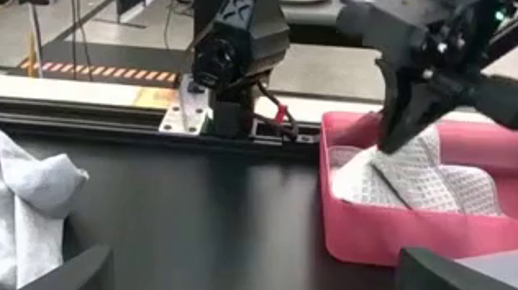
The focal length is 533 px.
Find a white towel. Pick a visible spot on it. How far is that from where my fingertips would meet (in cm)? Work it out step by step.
Where the fingertips would meet: pixel (259, 268), depth ≈ 11.0 cm
White towel: pixel (413, 156), depth ≈ 48.5 cm
Forward = object depth - fingertip depth = 48.5 - 11.0 = 37.5 cm
Right of the fingertips ≈ 17.7 cm
Down from the fingertips ≈ -3.6 cm
Total distance = √(forward² + right² + down²) = √(37.5² + 17.7² + (-3.6)²) = 41.6 cm
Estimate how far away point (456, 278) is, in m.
0.089
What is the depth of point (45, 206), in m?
0.488
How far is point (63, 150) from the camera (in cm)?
63.0
